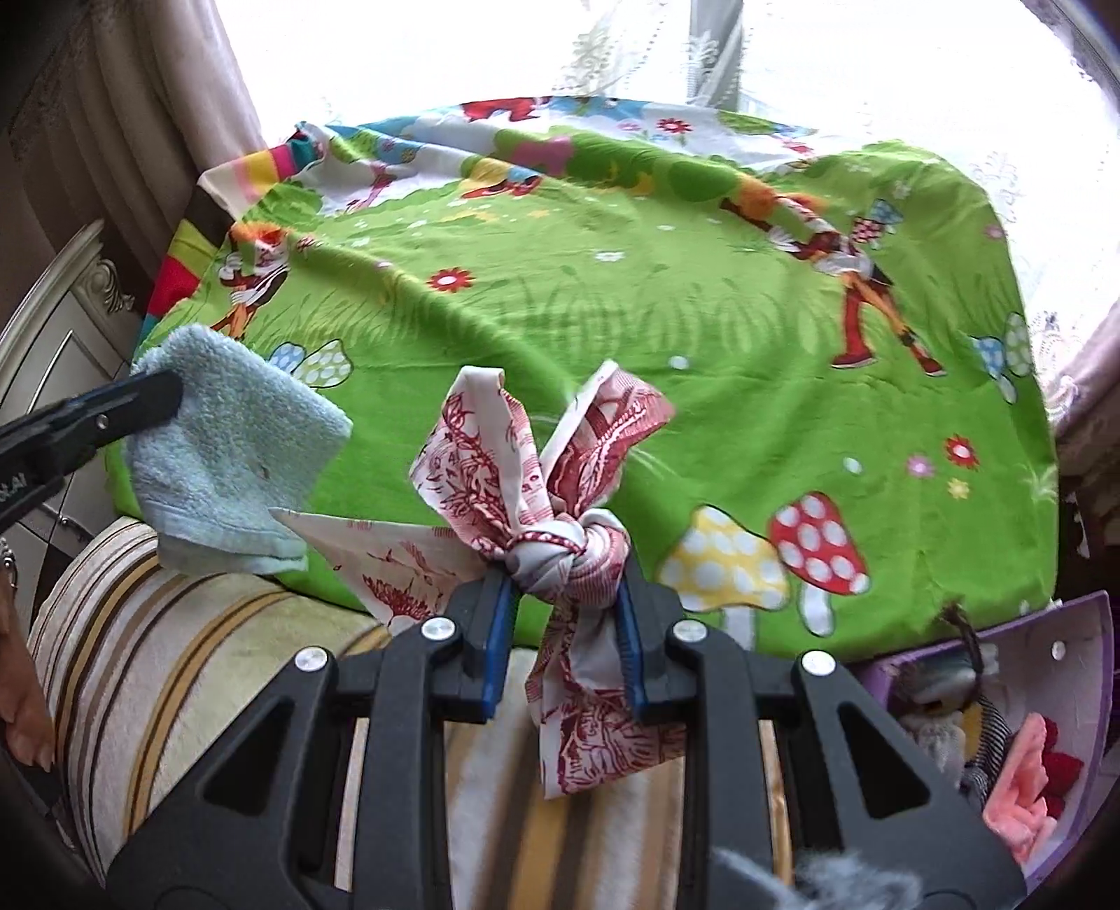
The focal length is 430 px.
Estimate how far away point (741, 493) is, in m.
0.199
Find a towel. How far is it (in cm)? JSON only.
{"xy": [250, 437], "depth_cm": 14.1}
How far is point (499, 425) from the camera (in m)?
0.115
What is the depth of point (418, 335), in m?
0.276
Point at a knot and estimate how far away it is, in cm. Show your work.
Pixel: (561, 561)
Edges: (505, 551), (625, 560)
Span in the image = √((625 − 505)² + (560 − 551)²) = 120 px
Physical span ≈ 2.9 cm
Depth = focal length × physical span / span in the image = 430 × 2.9 / 120 = 10.4 cm
